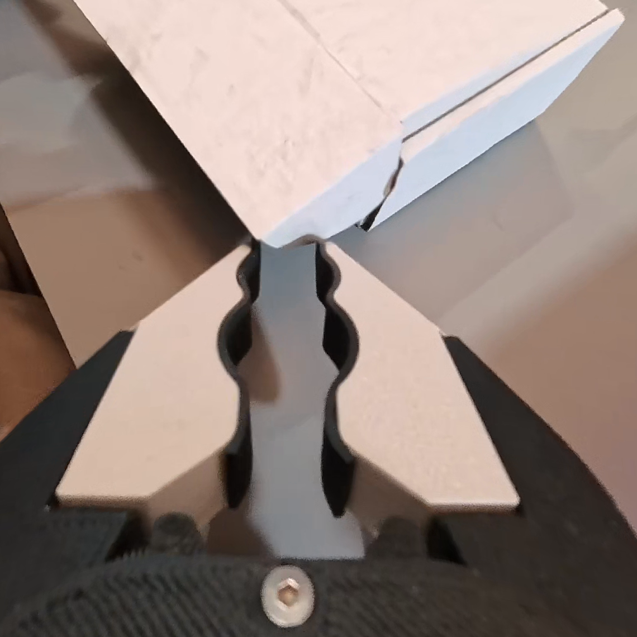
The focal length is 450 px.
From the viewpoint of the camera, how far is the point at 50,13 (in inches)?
7.68

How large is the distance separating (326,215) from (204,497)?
0.293 feet

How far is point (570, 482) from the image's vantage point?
0.070 meters

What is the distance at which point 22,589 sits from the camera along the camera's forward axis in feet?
0.177

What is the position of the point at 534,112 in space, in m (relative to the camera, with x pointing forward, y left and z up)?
(0.193, -0.091, 0.089)

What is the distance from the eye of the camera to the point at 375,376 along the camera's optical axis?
0.086m

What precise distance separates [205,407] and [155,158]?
0.474 feet

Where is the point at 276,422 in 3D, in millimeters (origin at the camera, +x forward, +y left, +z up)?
(164, 16, -36)

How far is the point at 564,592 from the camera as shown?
59 mm

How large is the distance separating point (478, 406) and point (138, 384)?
0.060 m

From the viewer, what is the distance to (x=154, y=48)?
0.129m

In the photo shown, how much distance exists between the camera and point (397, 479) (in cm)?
6.9

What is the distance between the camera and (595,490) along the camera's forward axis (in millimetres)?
70

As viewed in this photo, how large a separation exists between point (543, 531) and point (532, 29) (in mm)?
154

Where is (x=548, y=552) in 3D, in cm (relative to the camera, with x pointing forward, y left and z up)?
(6.2, -2.9, -2.9)

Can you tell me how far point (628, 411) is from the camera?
0.180 metres
